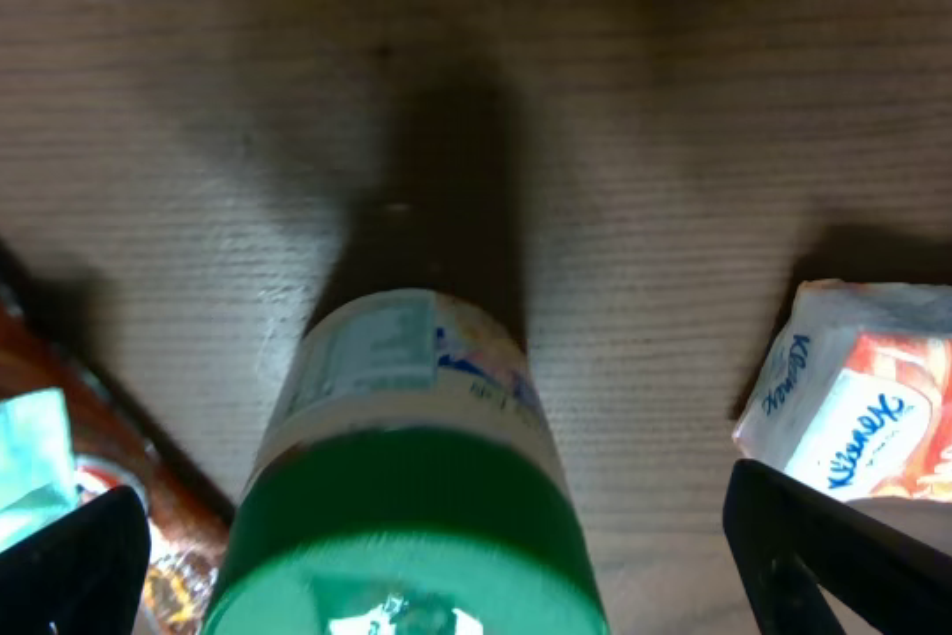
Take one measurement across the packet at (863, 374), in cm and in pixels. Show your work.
Actual size ≈ 5.3 cm
Edges: (861, 497), (866, 285)
Size in the image = √((866 − 861)² + (497 − 285)²) = 212 px
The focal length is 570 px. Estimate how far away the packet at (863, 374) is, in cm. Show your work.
Depth = focal length × actual size ÷ size in the image = 570 × 5.3 ÷ 212 = 14.2 cm
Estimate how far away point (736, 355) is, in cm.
16.1
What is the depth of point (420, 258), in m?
0.15
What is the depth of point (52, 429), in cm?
13.3
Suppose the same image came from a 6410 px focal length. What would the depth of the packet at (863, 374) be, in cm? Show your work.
Depth = focal length × actual size ÷ size in the image = 6410 × 5.3 ÷ 212 = 160.2 cm
